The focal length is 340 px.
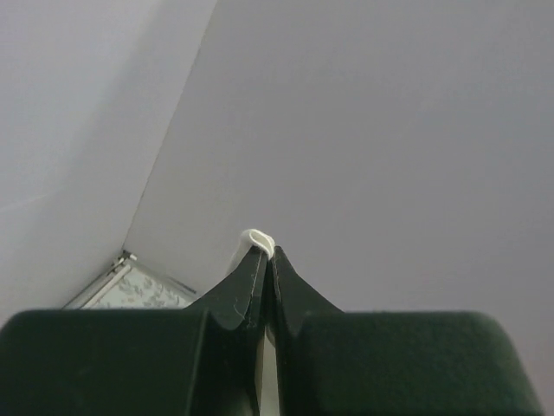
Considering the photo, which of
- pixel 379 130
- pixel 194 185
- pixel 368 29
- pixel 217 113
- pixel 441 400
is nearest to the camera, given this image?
pixel 441 400

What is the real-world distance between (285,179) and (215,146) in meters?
0.154

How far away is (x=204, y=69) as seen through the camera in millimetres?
622

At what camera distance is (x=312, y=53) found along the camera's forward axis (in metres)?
0.575

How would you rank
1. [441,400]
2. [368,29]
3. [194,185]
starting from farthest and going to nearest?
[194,185]
[368,29]
[441,400]

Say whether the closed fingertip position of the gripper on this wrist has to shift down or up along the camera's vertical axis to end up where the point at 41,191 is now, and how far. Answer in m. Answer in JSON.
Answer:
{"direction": "up", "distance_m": 0.042}

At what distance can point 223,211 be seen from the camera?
73.8 cm

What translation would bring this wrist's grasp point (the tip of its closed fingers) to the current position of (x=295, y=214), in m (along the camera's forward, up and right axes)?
(0.553, 0.011, 0.054)

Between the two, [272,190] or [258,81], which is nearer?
[258,81]

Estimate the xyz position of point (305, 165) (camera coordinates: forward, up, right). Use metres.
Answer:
(0.656, 0.087, 0.067)

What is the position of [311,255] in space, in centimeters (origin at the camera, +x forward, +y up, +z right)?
(73.2, -9.5, 8.8)

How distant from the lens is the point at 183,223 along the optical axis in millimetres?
776

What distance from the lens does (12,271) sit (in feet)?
1.517

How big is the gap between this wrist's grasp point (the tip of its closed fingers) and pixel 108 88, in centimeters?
39.7

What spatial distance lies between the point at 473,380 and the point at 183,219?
773mm

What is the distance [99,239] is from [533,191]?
0.812 meters

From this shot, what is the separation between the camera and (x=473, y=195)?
607mm

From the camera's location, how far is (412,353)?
31mm

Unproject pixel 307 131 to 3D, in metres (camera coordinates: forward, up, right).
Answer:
(0.629, 0.148, 0.069)

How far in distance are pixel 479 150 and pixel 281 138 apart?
34.6 cm

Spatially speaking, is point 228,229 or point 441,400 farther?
point 228,229

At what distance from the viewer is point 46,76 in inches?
13.15

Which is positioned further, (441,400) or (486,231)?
(486,231)

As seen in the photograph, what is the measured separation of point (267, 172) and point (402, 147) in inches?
10.07

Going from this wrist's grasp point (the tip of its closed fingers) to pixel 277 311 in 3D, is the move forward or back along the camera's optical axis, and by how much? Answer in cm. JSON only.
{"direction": "back", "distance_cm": 7.3}

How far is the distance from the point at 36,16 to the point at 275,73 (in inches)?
15.06

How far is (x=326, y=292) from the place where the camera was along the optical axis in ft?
2.498
